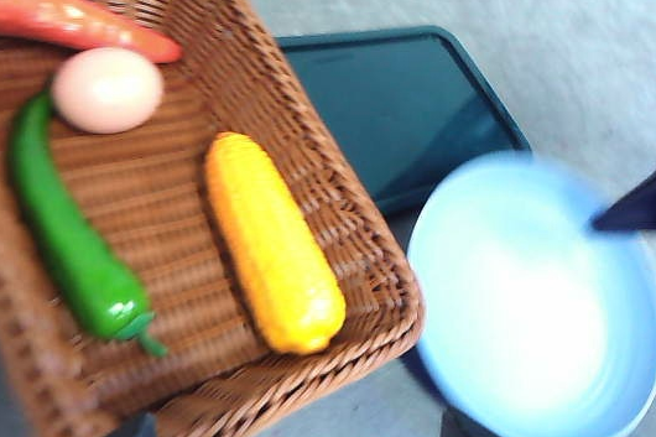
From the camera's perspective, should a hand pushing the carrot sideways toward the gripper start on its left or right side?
left
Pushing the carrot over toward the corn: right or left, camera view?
right
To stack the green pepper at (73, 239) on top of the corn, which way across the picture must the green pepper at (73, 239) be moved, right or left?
right
